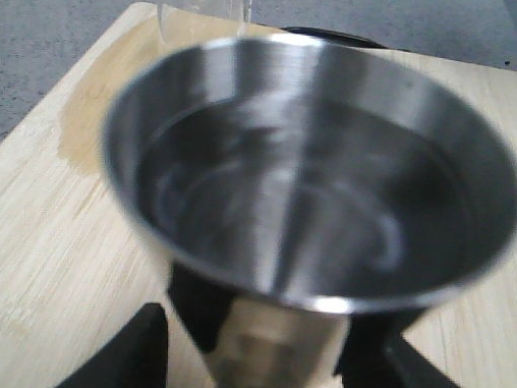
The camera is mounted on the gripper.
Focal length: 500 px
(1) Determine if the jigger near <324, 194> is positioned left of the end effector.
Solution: No
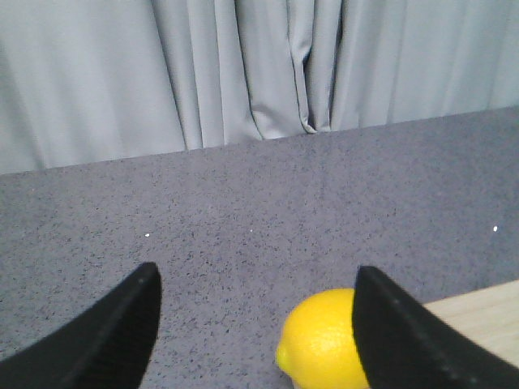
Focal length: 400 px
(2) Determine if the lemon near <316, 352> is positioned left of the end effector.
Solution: No
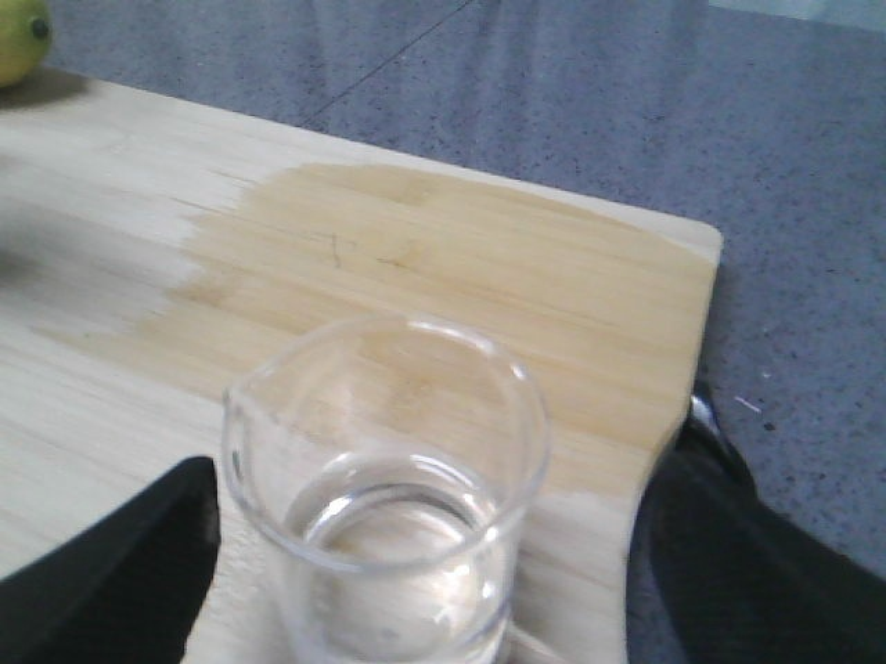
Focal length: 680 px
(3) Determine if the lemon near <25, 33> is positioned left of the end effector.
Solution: Yes
